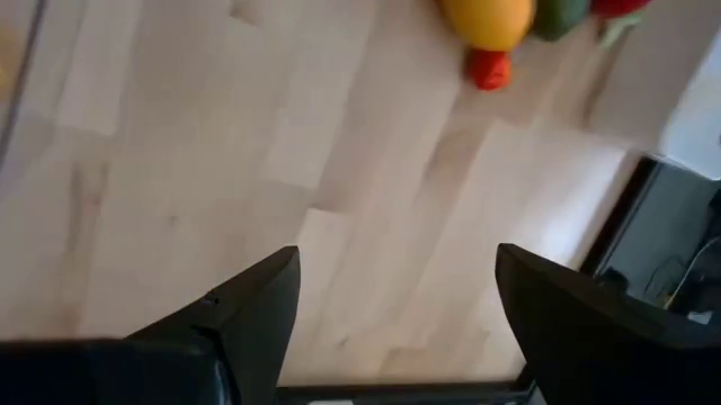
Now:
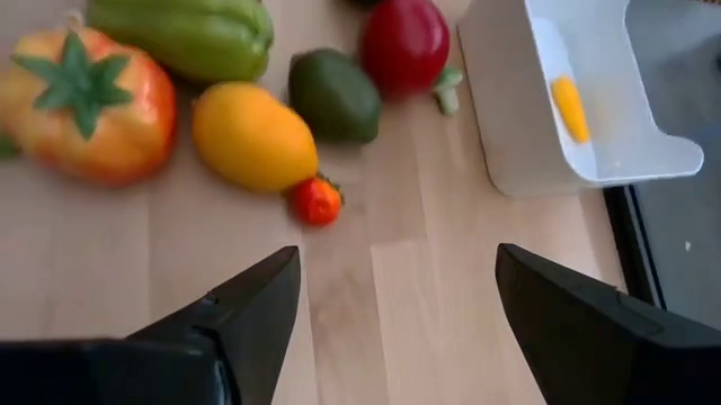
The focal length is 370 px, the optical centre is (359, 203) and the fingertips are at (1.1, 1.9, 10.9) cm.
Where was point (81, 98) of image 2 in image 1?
out of view
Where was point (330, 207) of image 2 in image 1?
[501, 82]
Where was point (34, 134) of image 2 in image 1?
out of view
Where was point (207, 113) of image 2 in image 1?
out of view
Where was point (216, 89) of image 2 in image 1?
out of view
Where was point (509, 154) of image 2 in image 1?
[615, 98]
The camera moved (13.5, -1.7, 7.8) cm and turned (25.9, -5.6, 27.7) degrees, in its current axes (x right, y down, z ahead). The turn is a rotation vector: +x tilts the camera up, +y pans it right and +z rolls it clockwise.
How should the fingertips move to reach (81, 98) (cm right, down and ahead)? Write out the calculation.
Same point in image 1: out of view, so can't triangulate
Depth by eye ~ 17.0 cm
Right of the camera ~ -13.0 cm
Down from the camera ~ -4.9 cm
From the fingertips = (right, down, depth) - fingertips = (-13.0, -4.9, 17.0) - (1.1, 1.9, 10.9) = (-14.1, -6.8, 6.1) cm
Is that point where the fingertips would close? no
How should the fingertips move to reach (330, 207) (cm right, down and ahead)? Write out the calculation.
Same point in image 1: (501, 82)
Lens distortion: small
With the camera's turn undone = (501, 82) rotated by (-25.9, 5.6, -27.7) degrees = (499, 188)
Disparity in x = 499 - 330 = 169 px
Pixels from centre = 499 - 359 = 140 px
Depth = (focal length * move right - pixels from centre * move ahead) / disparity = (370 * 13.5 - 140 * 7.8) / 169 = (4995 - 1092) / 169 = 3903 / 169 = 23.1 cm
Right of the camera = (x - centre x) * depth / focal length = (330 - 359) * 23.1 / 370 = -1.8 cm
Down from the camera = (y - centre y) * depth / focal length = (207 - 203) * 23.1 / 370 = 0.2 cm
From the fingertips = (right, down, depth) - fingertips = (-1.8, 0.2, 23.1) - (1.1, 1.9, 10.9) = (-2.9, -1.7, 12.2) cm
Is that point where the fingertips would close? no
